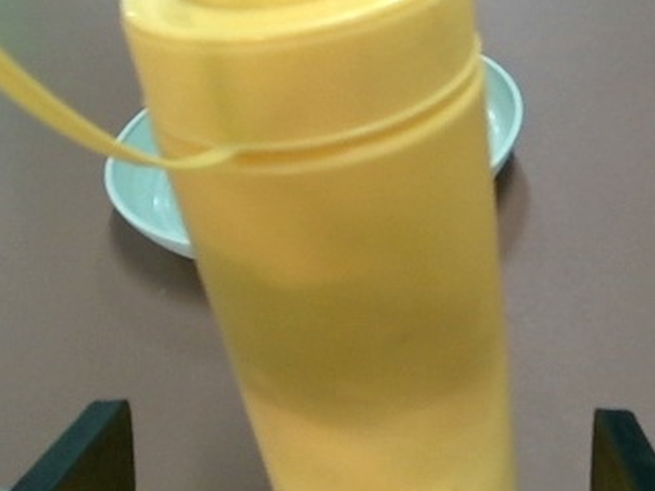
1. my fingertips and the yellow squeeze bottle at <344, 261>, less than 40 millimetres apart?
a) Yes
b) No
b)
